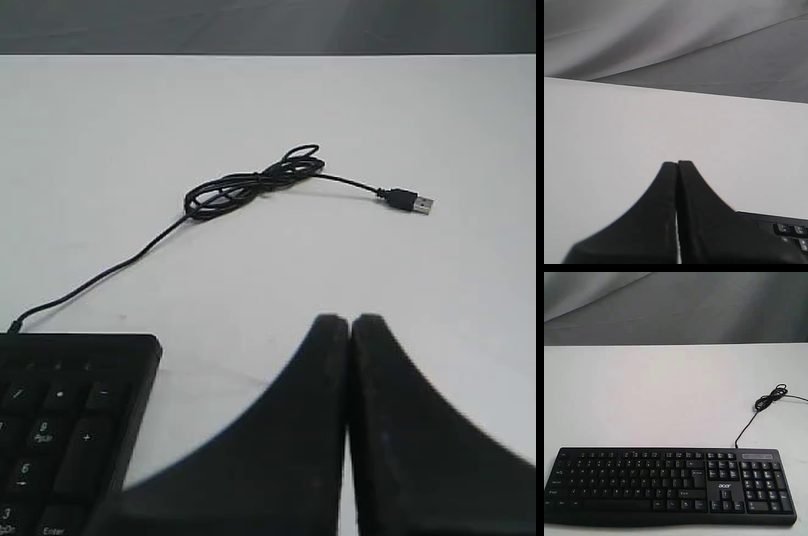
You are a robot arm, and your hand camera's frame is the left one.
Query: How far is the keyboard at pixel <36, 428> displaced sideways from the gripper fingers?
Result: 0.126 meters to the left.
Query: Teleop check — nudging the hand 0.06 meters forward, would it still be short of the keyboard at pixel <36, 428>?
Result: Yep.
